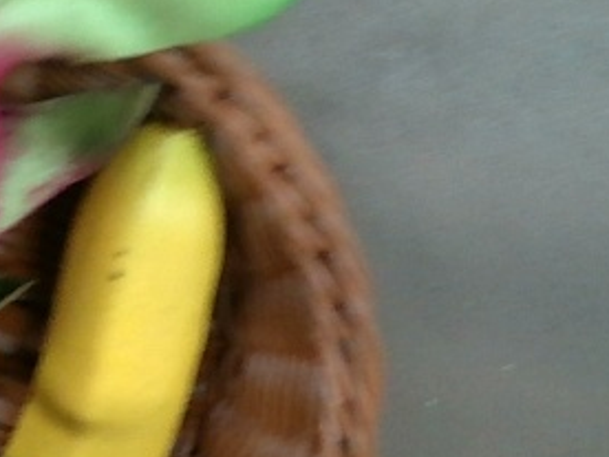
Is the banana at (91, 438) at less than 90 millimetres from the camera?
no
Is point (287, 45) at less than 400 millimetres from the camera?
yes
Is point (65, 210) at less than 450 millimetres from the camera?
yes
Is point (188, 455) at less than 490 millimetres from the camera?
yes
Is point (325, 367) at less than 450 millimetres from the camera?
yes
Is point (475, 294) at less than 180 millimetres from the camera?
no
Camera-to-point (565, 49) range?
296 millimetres
